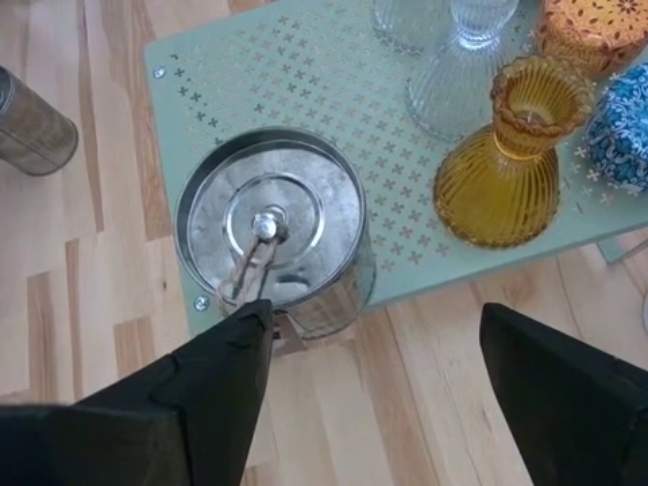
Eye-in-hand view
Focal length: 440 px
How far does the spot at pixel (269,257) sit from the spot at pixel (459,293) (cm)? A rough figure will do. Approximately 26 cm.
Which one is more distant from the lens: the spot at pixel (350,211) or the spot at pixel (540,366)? The spot at pixel (350,211) is deeper.
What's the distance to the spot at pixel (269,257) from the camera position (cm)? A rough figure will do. The spot at pixel (269,257) sits about 16 cm away.
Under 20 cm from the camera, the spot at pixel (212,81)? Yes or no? no
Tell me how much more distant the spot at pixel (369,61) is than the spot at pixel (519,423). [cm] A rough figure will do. 20 cm.
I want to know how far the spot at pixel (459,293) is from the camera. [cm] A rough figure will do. The camera is 38 cm from the spot at pixel (459,293).
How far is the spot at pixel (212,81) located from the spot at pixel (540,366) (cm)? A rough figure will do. That's roughly 28 cm.
